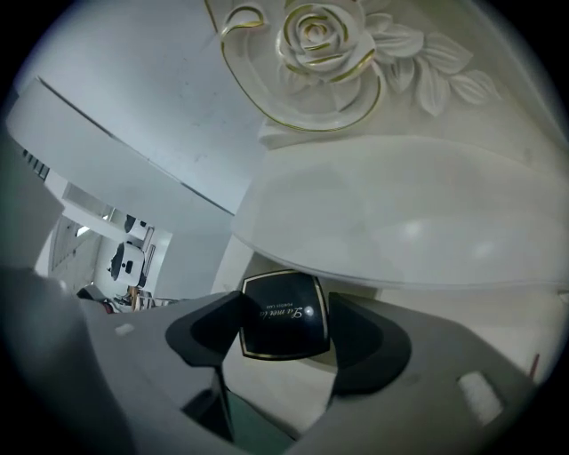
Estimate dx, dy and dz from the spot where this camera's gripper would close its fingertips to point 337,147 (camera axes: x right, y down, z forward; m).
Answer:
(0.057, -0.129, 0.006)

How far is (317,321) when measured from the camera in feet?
0.288

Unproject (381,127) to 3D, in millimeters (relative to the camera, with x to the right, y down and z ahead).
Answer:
(77, -79, 78)

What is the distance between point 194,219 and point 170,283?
38.3 centimetres

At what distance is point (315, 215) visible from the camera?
0.101m

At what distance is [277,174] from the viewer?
141 mm

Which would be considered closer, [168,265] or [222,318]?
[222,318]

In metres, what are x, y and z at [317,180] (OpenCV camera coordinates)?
(0.029, -0.040, 0.112)

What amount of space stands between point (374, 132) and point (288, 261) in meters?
0.127

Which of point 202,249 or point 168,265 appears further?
point 202,249

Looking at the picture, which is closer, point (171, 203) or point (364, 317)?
point (364, 317)

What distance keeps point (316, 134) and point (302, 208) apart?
0.236ft

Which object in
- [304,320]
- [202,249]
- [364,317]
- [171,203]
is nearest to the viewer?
[364,317]

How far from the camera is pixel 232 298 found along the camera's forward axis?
92 mm

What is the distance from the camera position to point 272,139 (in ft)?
0.437

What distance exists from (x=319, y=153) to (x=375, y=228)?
91 mm

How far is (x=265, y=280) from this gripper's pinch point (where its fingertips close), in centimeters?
1.3

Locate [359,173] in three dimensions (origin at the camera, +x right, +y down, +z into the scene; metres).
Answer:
(0.060, -0.042, 0.095)

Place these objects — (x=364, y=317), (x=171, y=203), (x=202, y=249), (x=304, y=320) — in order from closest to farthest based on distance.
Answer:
(x=364, y=317)
(x=304, y=320)
(x=171, y=203)
(x=202, y=249)

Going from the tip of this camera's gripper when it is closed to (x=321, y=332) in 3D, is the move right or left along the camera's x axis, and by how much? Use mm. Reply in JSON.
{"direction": "right", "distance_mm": 34}

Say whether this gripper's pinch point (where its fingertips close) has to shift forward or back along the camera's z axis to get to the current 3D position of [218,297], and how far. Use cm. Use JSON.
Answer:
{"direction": "back", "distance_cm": 2.0}

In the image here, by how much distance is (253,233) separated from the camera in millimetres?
125

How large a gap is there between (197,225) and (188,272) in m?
0.276

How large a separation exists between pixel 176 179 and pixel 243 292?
69.7 centimetres

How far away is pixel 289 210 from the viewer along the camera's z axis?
115mm

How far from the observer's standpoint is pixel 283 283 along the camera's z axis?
0.331 feet

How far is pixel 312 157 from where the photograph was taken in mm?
125
